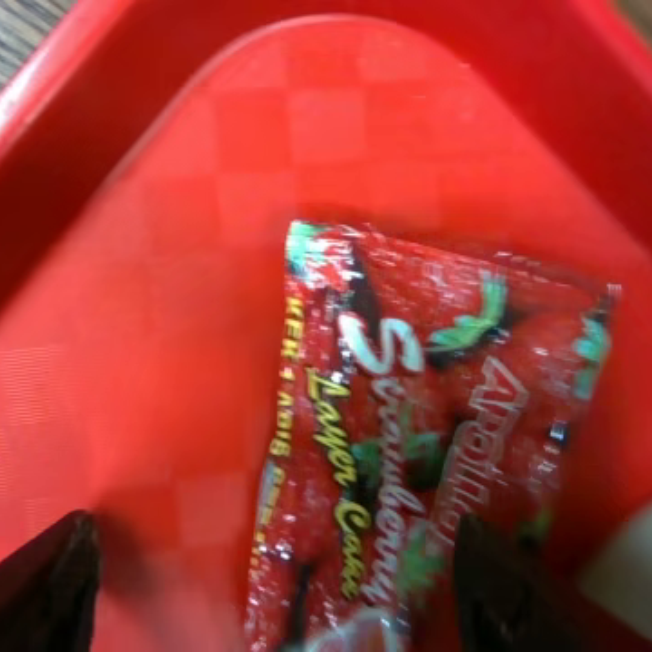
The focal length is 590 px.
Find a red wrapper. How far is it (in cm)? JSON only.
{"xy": [444, 345], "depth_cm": 10.1}
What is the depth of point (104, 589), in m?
0.103
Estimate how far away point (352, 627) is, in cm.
10.2
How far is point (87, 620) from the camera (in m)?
0.091
